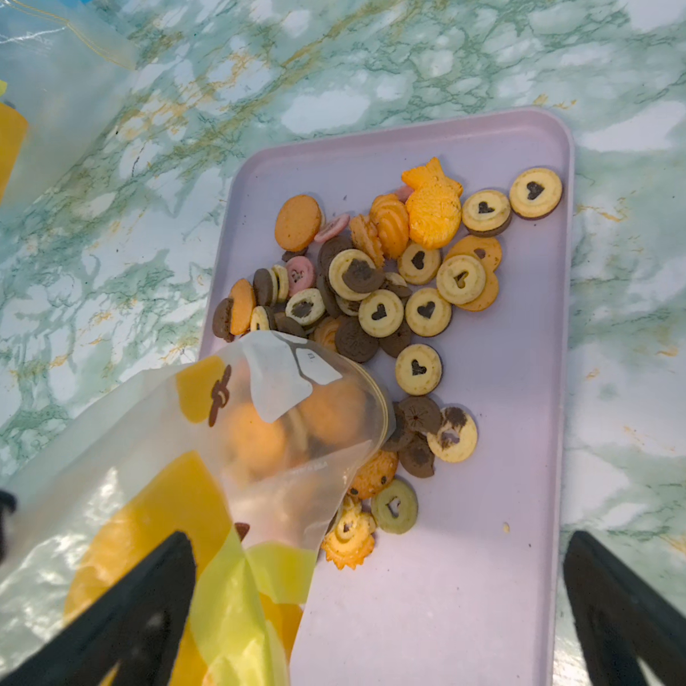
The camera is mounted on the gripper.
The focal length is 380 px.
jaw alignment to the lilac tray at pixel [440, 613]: Right 0.040 m, down 0.142 m.
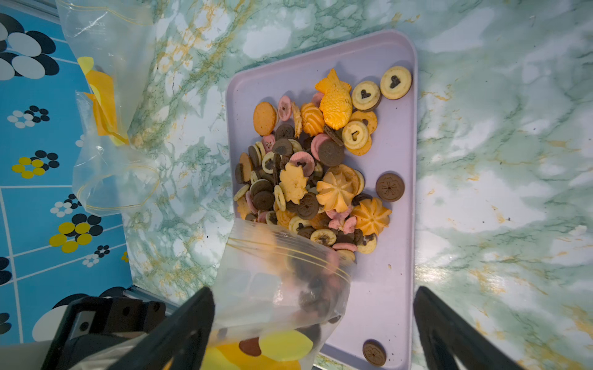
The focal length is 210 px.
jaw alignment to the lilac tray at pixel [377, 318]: Right 0.086 m, down 0.170 m.
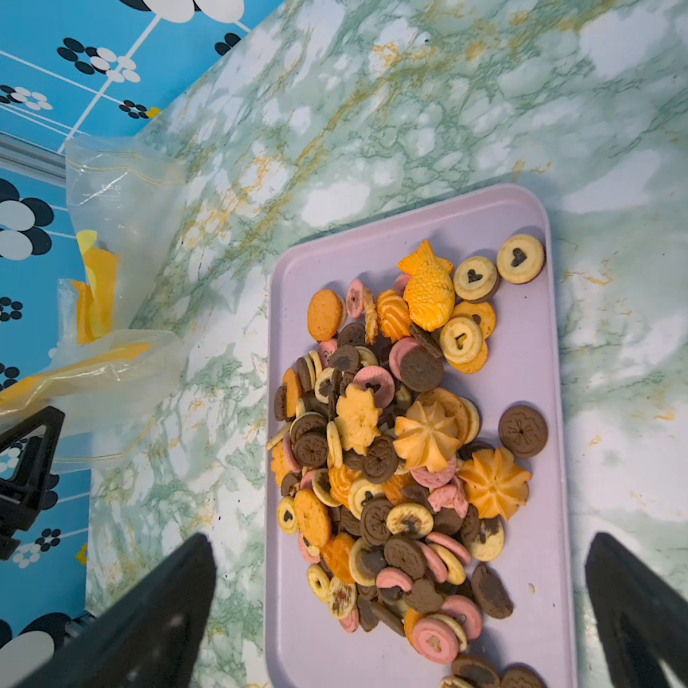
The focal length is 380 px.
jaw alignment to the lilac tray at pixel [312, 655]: Left 0.066 m, down 0.279 m.
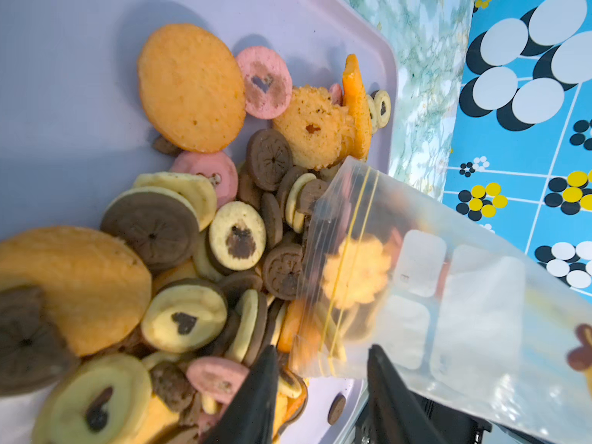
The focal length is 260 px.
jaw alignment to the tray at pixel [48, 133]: Left 0.085 m, up 0.073 m.
